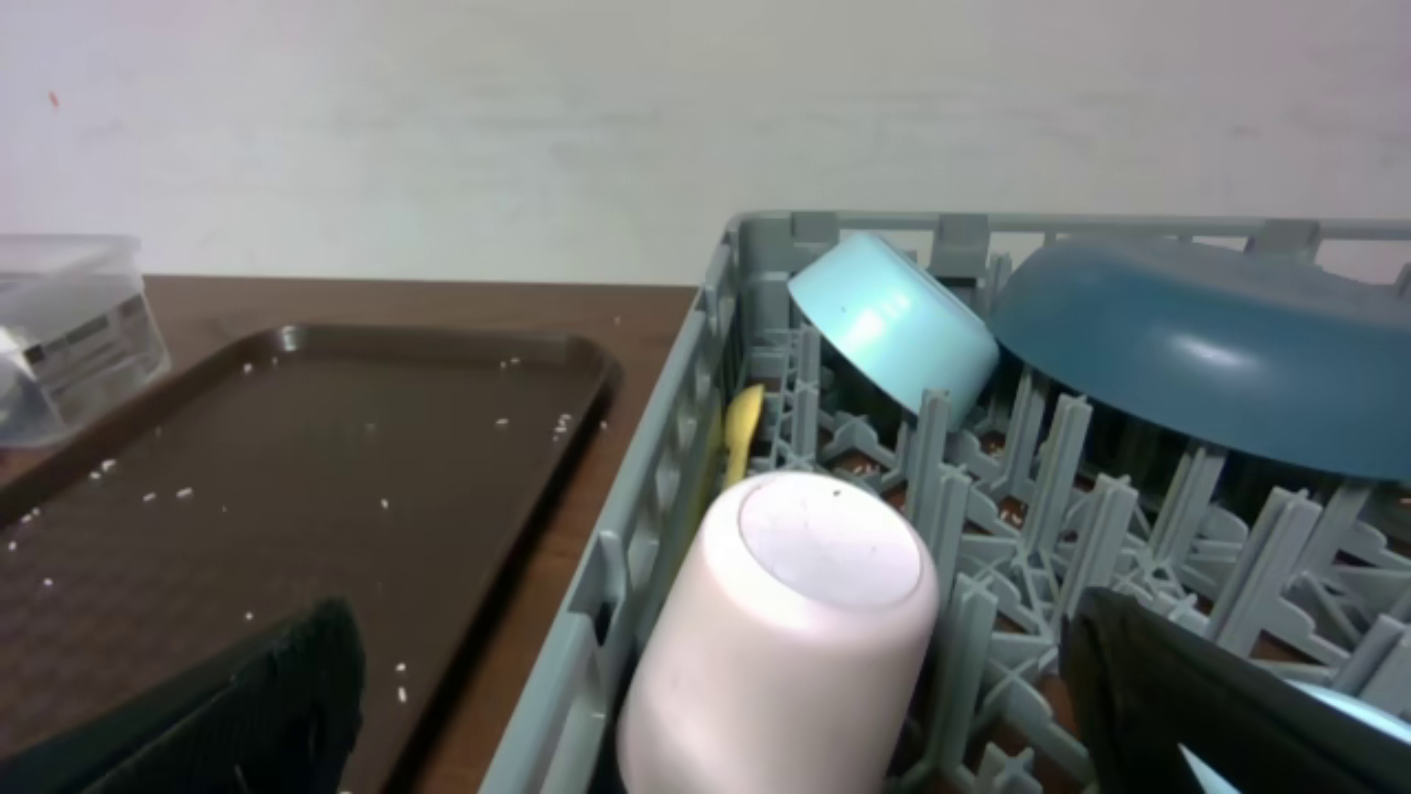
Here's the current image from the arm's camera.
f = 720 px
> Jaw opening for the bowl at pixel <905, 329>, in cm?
5.6 centimeters or so.
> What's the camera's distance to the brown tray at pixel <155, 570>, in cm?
Around 34.6 centimeters.
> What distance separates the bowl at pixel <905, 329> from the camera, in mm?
330 millimeters from the camera.
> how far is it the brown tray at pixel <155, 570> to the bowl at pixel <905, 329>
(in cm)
About 37.9 centimeters apart.
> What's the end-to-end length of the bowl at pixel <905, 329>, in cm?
That's around 10.3 centimeters.
